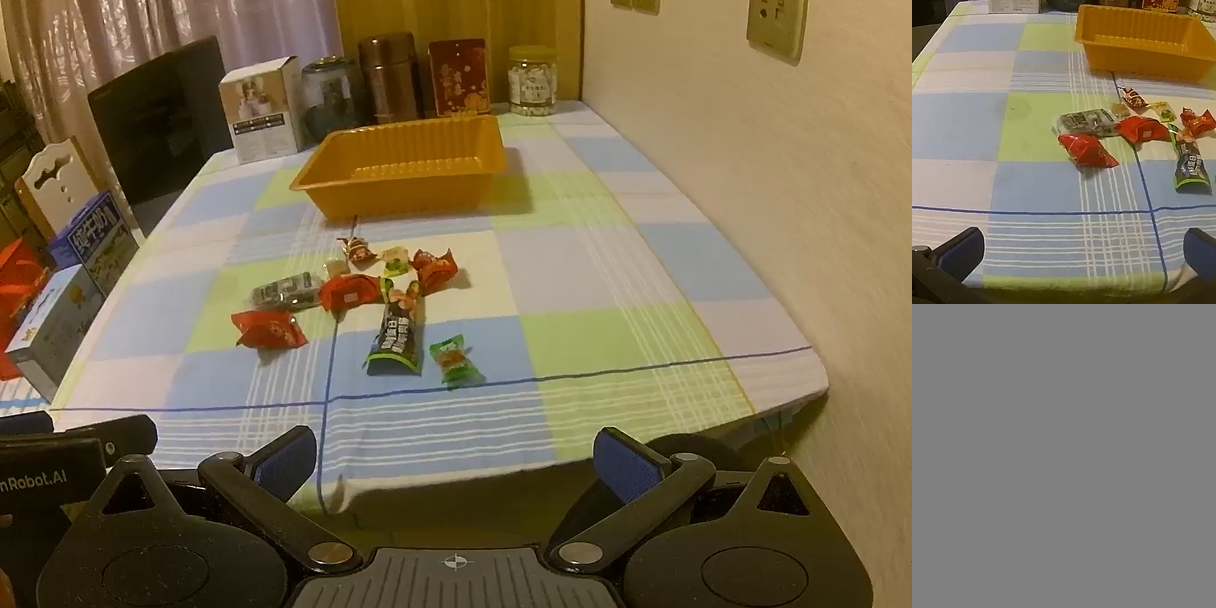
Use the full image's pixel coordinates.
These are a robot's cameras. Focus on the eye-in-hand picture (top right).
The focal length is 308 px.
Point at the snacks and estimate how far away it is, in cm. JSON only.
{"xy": [1134, 138], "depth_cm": 38.6}
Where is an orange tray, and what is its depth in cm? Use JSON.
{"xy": [1150, 40], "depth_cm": 64.0}
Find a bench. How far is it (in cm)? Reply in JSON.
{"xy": [961, 126], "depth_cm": 40.1}
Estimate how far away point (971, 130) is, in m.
0.398
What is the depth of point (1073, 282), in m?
0.268
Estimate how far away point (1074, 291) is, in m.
0.269
